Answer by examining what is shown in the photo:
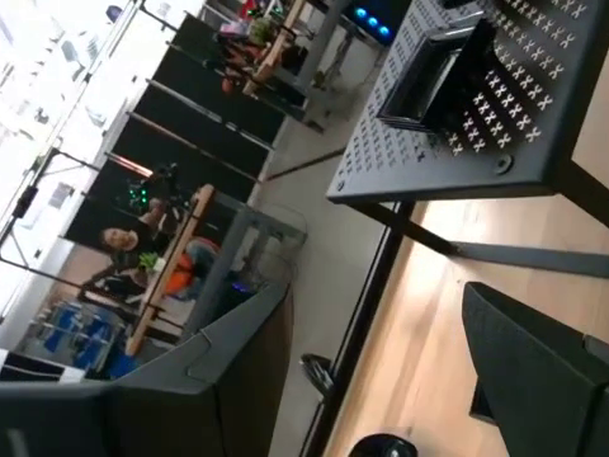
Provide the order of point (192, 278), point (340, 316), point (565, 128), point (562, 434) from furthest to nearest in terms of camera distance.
point (192, 278), point (340, 316), point (565, 128), point (562, 434)

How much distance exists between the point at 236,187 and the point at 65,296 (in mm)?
1745

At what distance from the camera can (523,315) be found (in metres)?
0.080

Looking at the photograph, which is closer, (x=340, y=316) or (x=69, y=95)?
(x=340, y=316)

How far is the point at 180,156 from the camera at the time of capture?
159.32 inches

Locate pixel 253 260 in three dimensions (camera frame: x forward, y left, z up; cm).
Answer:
(318.7, 38.0, -24.8)

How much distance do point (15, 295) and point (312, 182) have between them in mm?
2642

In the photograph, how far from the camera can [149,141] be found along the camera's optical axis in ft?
13.036

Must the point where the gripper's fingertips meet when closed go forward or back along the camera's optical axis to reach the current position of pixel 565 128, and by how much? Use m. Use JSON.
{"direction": "forward", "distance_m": 0.050}

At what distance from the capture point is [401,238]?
1.568ft

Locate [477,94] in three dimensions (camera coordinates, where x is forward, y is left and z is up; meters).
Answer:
(0.216, -0.095, 0.073)

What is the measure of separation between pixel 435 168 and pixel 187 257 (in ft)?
9.577

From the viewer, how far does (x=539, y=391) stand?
0.068 meters

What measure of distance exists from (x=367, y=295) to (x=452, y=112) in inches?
11.27

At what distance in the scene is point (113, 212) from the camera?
374.4 cm

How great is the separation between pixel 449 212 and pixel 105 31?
4.232 meters

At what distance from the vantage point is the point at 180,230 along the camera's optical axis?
2.915 meters

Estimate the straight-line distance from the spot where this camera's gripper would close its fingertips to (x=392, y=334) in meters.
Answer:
0.328

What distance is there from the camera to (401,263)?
0.456 m

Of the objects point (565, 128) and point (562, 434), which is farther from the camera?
point (565, 128)

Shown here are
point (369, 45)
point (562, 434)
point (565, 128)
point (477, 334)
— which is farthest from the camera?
point (369, 45)

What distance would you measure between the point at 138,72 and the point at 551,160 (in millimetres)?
4305

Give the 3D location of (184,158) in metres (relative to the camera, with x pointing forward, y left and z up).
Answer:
(4.054, 1.127, 0.670)

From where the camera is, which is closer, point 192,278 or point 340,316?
point 340,316

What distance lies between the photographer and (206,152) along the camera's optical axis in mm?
4110

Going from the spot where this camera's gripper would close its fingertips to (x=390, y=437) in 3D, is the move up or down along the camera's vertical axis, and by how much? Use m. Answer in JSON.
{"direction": "down", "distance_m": 0.152}

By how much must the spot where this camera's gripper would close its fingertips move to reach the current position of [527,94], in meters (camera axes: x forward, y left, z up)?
(0.073, -0.082, 0.082)
